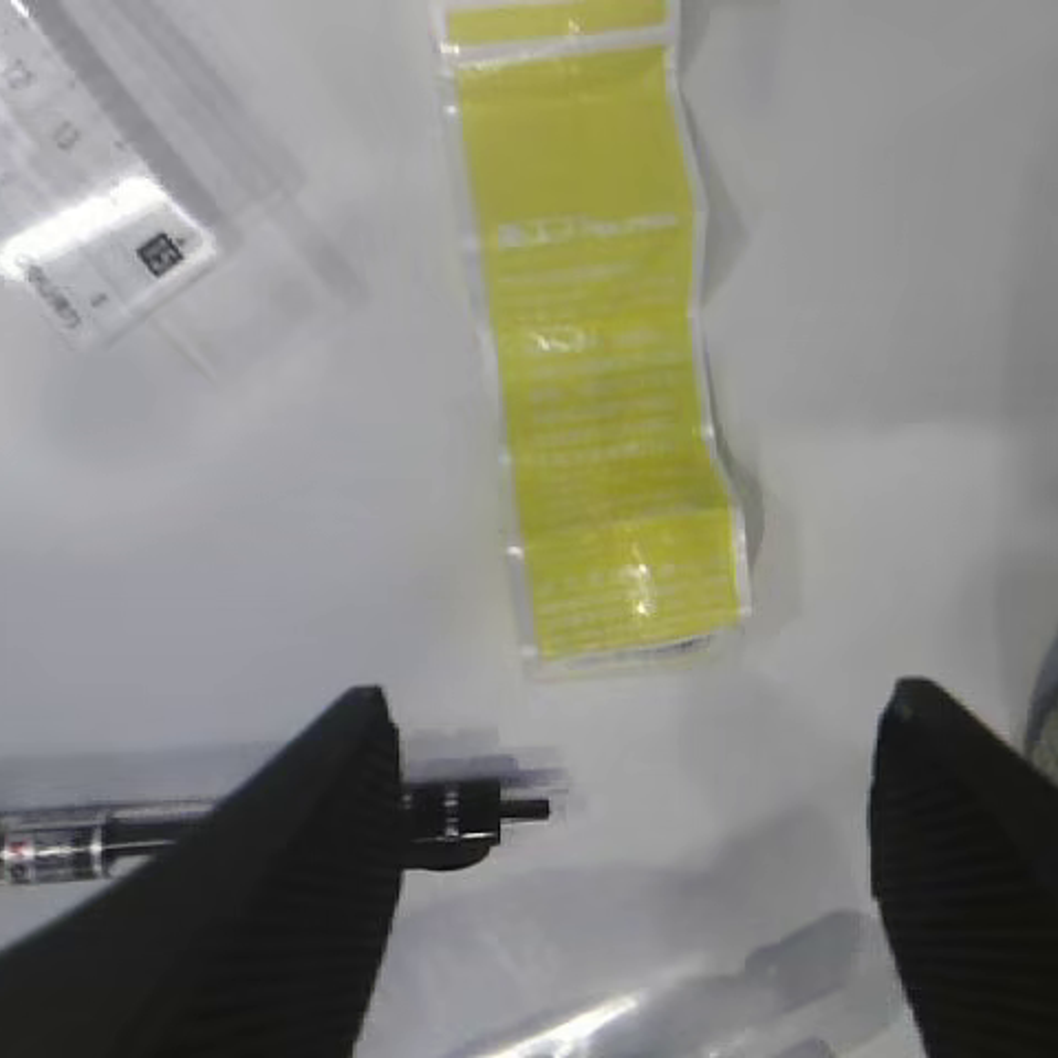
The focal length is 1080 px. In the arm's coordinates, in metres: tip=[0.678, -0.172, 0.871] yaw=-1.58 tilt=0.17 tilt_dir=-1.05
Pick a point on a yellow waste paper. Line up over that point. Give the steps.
Yellow waste paper: pixel (596, 375)
Going straight down, the gripper lands at: (576, 536)
Offset right in the image ~ 0.006 m
Offset up in the image ~ 0.021 m
Image right, in the arm's axes = (cos(yaw), sin(yaw)) = (cos(-1.58), sin(-1.58)) = (-0.009, -1.000)
Image up, in the arm's axes = (-sin(yaw), cos(yaw)) = (1.000, -0.009)
Move = offset right * image right + offset up * image up = 0.006 * (-0.009, -1.000) + 0.021 * (1.000, -0.009) = (0.021, -0.006) m
Target = tip + move = (0.678, -0.172) + (0.021, -0.006) = (0.699, -0.178) m
Length of the move = sqrt(0.021**2 + (-0.006)**2) = 0.022 m
Lined up to begin with (within 0.02 m)? 0.022 >= 0.02, so no
